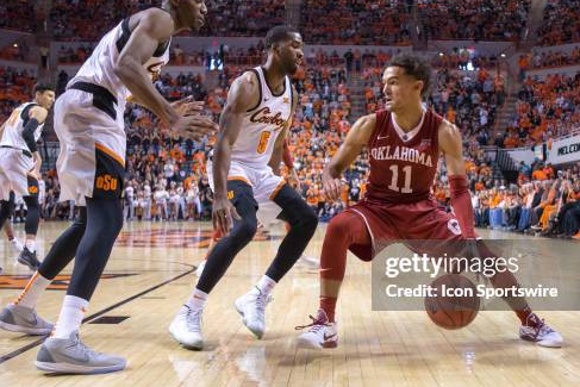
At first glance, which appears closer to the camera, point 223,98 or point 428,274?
point 428,274

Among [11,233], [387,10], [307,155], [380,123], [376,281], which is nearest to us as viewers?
[380,123]

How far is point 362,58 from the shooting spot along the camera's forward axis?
28.9 m

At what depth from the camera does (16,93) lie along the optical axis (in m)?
26.1

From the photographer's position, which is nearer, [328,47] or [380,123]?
[380,123]

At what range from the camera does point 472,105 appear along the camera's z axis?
25.8 m

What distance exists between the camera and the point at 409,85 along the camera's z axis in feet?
12.5

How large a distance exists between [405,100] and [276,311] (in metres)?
1.90

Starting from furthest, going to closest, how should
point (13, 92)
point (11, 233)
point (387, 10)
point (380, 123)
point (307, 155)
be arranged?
point (387, 10)
point (13, 92)
point (307, 155)
point (11, 233)
point (380, 123)

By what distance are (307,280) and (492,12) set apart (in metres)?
28.9

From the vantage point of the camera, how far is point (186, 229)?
15885 mm

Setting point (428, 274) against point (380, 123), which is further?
point (428, 274)

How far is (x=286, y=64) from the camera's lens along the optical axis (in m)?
4.01

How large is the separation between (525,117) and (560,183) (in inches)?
480

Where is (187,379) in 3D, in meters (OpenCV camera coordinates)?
(-0.46, 0.84, 2.83)

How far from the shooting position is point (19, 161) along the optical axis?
7.03 metres

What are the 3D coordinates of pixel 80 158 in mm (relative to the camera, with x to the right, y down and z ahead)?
(-1018, -168, 3059)

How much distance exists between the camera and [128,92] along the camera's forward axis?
3.29 metres

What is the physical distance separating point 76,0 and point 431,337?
3195cm

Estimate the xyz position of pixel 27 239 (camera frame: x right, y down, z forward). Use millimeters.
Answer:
(-2903, 515, 6995)

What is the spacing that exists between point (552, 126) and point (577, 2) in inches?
468

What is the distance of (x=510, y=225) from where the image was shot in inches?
609

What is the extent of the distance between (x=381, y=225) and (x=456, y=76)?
25.4m
